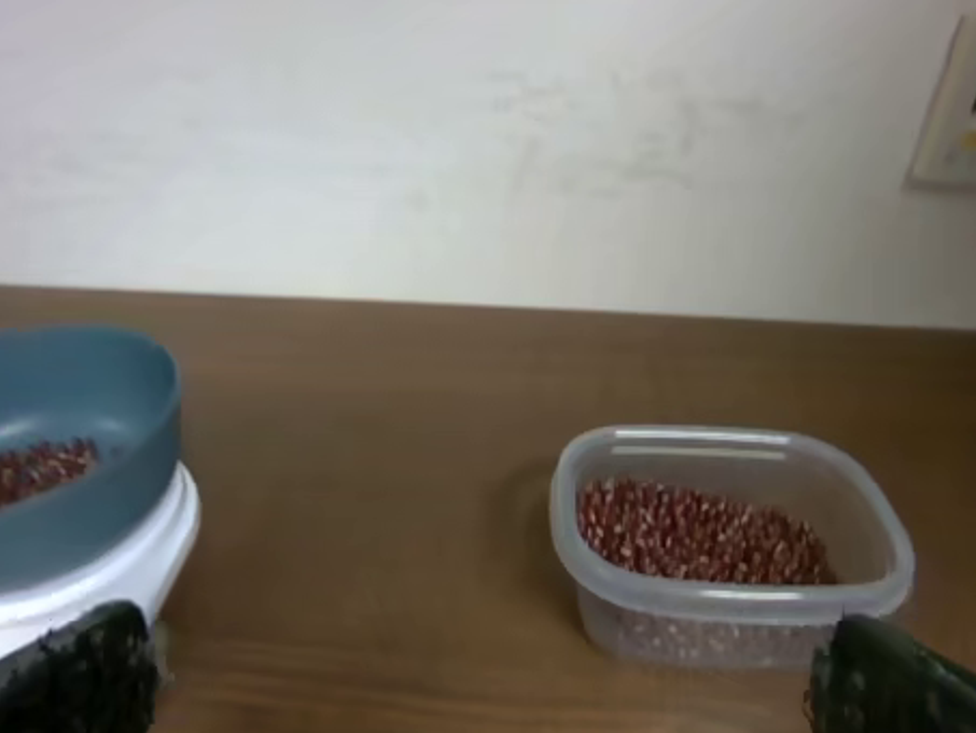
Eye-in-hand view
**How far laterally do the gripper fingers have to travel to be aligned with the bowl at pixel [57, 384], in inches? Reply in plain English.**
With respect to the gripper tips, the lateral displacement of the bowl at pixel [57, 384] is 10.2 inches left.

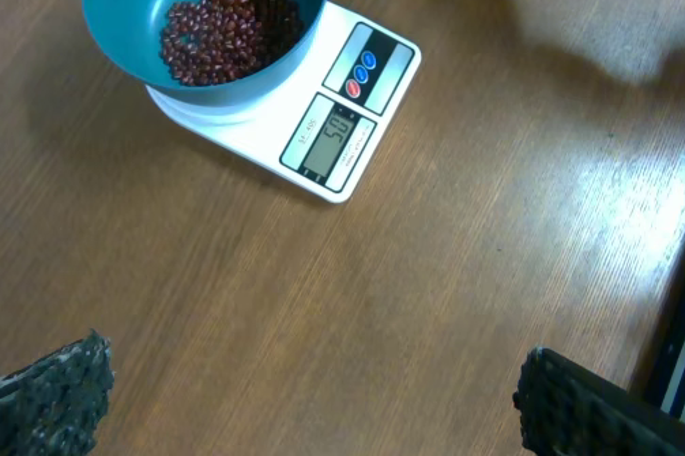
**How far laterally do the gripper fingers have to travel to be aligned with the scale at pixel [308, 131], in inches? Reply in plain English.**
With respect to the gripper tips, the lateral displacement of the scale at pixel [308, 131] is 0.4 inches left.

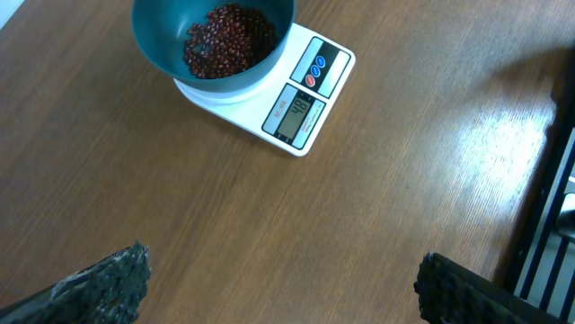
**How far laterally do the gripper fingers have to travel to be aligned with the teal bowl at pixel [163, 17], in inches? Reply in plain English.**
With respect to the gripper tips, the lateral displacement of the teal bowl at pixel [163, 17] is 5.6 inches left.

